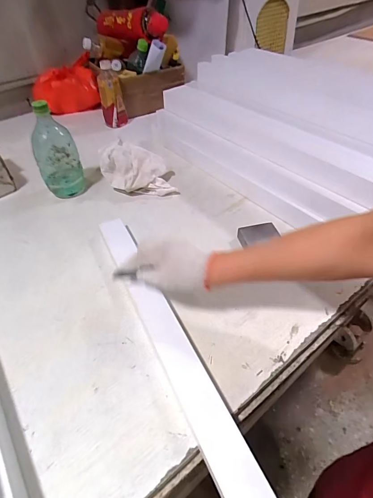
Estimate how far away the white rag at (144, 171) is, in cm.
76.0
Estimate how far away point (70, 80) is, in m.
1.092
